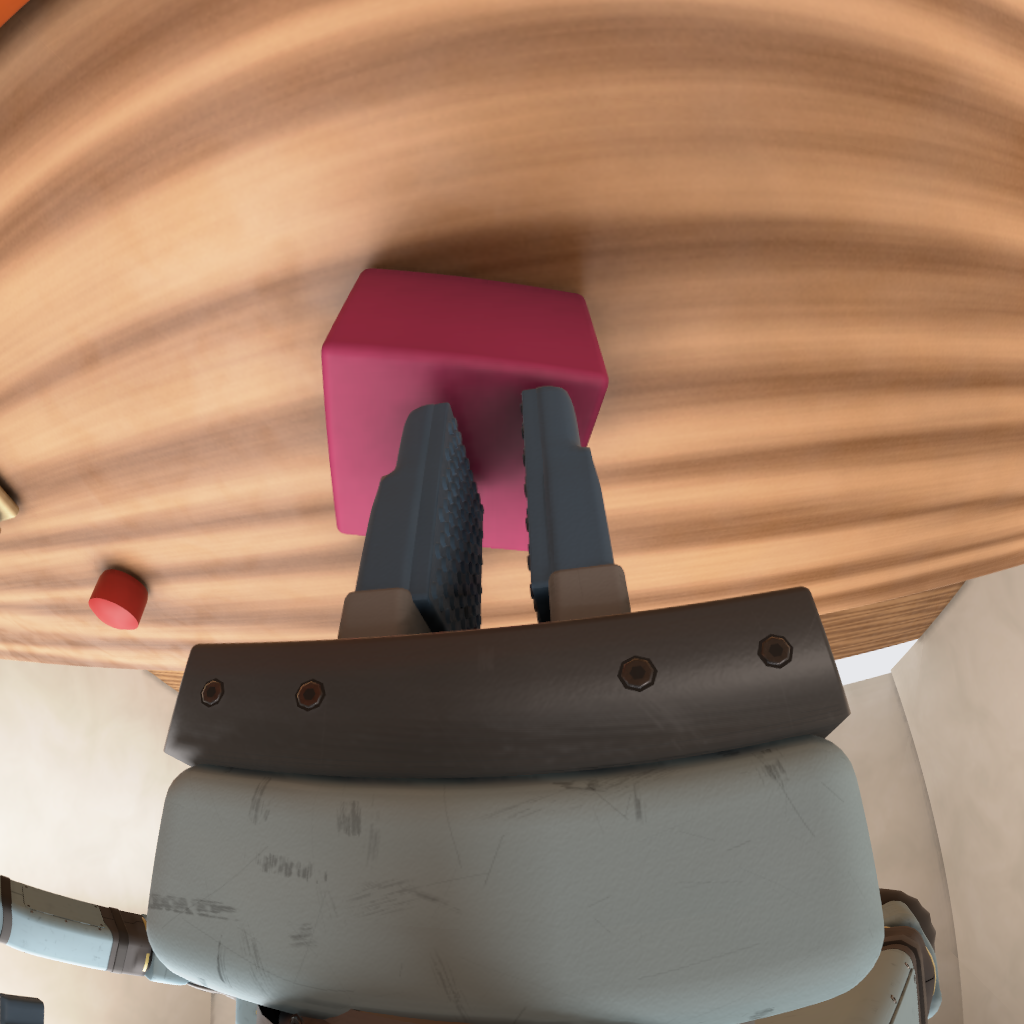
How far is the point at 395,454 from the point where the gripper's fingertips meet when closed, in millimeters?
29

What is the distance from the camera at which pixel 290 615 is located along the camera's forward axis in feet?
0.98

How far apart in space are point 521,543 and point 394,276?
0.298 ft

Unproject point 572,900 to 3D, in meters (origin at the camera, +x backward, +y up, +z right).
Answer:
(-0.044, -0.040, 0.006)

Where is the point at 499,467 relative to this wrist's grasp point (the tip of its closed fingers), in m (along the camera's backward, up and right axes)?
(-0.013, -0.002, -0.001)

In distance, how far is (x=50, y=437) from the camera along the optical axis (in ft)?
0.61

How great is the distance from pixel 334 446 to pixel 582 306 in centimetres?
8.1

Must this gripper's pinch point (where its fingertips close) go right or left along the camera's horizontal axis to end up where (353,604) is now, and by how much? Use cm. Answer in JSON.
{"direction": "left", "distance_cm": 2.2}

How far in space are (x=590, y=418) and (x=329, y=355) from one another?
6.5 centimetres

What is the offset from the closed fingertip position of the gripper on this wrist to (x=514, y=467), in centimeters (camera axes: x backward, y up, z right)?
(-1.3, -0.2, 0.4)

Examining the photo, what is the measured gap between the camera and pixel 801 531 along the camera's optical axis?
0.814ft

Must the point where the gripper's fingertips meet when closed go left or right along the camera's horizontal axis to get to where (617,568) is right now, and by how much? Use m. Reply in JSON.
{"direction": "right", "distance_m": 0.019}

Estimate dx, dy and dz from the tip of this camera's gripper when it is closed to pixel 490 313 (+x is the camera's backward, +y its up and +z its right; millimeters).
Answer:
(-4, 39, -3)

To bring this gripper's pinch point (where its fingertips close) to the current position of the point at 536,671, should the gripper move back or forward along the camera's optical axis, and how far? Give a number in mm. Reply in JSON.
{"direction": "back", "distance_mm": 67}

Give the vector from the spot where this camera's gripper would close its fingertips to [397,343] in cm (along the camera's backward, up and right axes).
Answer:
(1.2, 2.5, -2.4)

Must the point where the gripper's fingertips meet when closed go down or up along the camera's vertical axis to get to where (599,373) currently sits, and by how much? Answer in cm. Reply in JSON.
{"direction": "up", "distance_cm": 1.9}

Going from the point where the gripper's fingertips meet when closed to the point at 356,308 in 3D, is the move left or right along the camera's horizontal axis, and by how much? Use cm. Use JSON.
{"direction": "left", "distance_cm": 3.7}

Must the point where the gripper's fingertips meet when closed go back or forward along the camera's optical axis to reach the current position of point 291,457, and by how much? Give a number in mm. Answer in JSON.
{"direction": "forward", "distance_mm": 74}

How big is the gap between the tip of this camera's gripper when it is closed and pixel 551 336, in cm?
3.4

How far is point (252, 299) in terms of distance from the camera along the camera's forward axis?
15.1 centimetres
